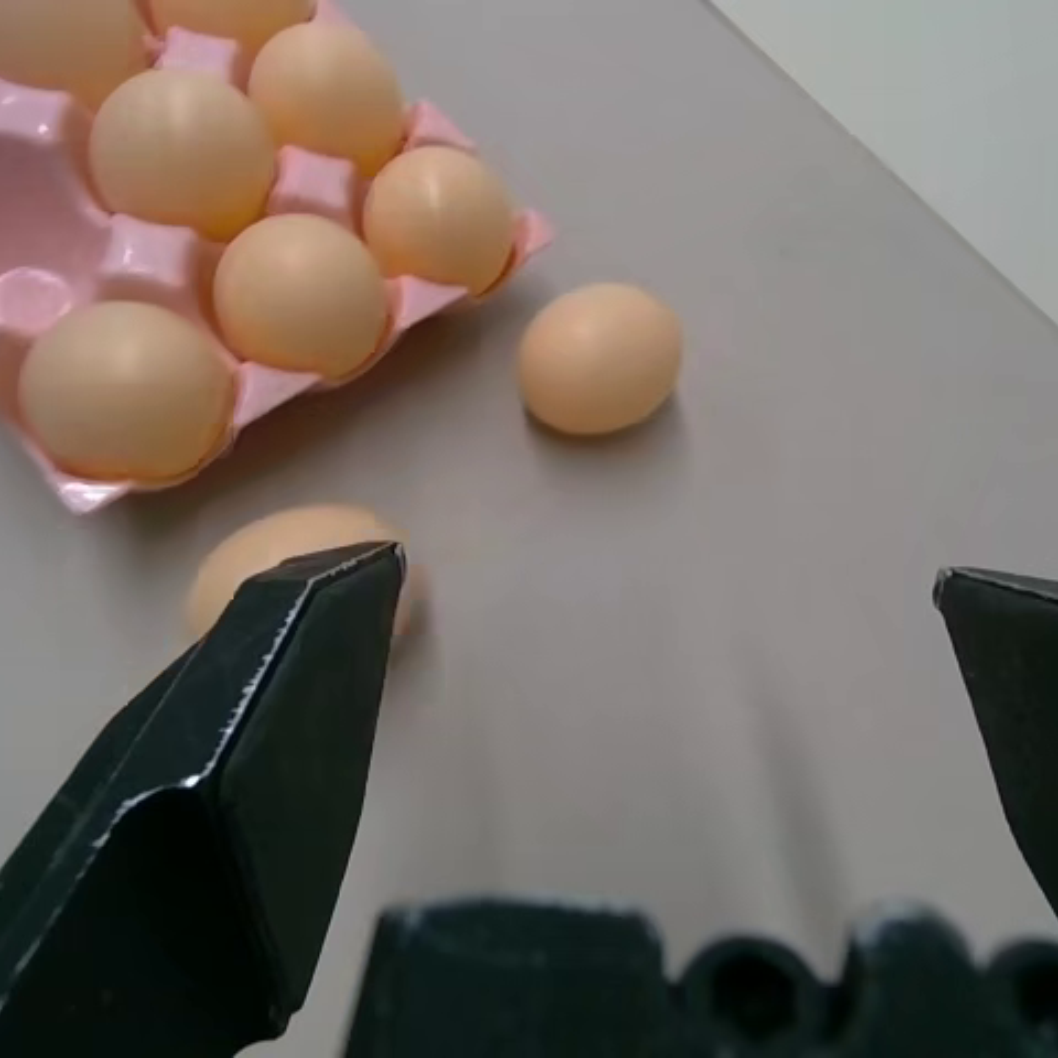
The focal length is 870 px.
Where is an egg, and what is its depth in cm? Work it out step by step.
Pixel: (124, 384)
Edges: (126, 303), (126, 479)
Size in the image = 479 − 303 = 176 px
Real size ≈ 3.6 cm
Distance = focal length × real size / size in the image = 870 × 3.6 / 176 = 17.8 cm
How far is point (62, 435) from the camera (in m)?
0.17
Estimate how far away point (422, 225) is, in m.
0.21
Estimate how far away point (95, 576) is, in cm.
18.9
